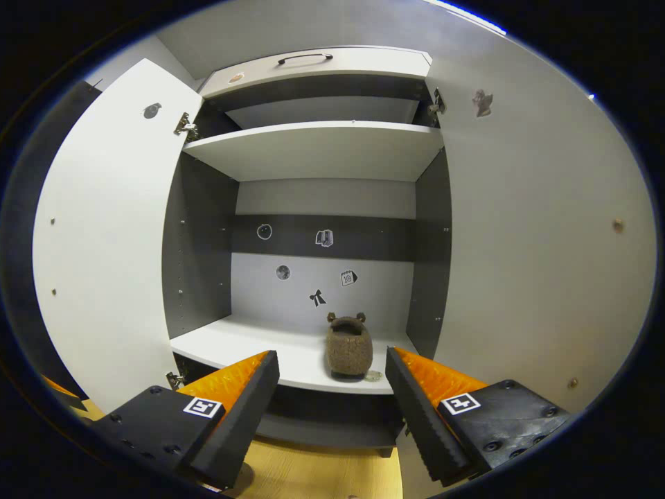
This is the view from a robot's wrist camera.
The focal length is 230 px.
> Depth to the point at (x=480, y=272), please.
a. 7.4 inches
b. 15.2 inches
a
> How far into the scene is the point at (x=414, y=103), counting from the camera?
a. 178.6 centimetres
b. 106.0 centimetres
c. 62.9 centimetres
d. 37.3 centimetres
d
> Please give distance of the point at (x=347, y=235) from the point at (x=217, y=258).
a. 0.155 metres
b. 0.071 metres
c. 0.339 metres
c
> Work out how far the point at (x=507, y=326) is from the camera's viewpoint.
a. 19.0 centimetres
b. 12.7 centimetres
b
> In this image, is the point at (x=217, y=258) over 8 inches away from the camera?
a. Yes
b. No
a
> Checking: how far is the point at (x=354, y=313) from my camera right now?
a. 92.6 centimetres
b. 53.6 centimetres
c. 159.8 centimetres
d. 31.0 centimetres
b
